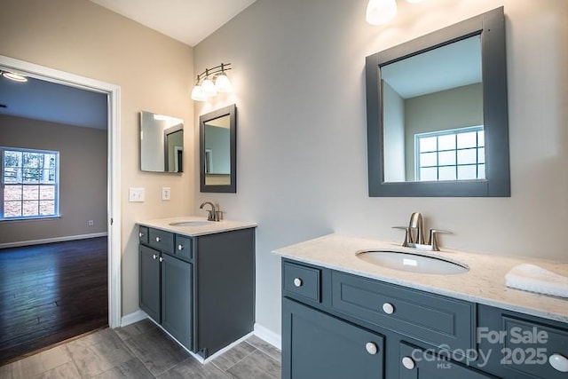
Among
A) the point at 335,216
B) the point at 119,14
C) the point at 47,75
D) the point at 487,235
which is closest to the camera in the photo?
the point at 487,235

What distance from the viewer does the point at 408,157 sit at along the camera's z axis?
4.24 ft

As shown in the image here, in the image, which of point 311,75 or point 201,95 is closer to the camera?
point 311,75

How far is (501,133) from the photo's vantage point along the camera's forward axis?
103 cm

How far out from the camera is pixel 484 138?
42.4 inches

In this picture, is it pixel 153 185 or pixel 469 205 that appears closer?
pixel 469 205

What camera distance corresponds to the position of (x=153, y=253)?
2047mm

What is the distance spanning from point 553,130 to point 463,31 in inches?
21.6

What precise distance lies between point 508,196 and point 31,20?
306 centimetres

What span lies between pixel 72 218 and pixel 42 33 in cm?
536

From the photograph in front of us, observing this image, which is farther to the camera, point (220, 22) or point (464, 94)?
point (220, 22)

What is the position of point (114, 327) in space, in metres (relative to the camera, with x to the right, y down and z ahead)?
(-1.43, 1.17, 2.12)

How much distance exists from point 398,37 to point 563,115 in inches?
30.6

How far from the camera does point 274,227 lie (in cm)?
192

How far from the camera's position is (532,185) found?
38.8 inches

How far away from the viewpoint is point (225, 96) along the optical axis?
7.58ft

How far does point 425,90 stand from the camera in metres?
1.25

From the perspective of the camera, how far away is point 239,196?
86.4 inches

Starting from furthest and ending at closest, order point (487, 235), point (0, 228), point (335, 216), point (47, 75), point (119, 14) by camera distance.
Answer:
1. point (0, 228)
2. point (119, 14)
3. point (47, 75)
4. point (335, 216)
5. point (487, 235)

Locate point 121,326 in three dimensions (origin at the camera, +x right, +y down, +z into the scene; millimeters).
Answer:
(-1392, 1168, 2150)

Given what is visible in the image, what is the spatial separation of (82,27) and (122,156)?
1.04 metres

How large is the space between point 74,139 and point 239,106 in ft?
18.8

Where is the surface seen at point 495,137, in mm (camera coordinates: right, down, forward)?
(879, -218, 1045)
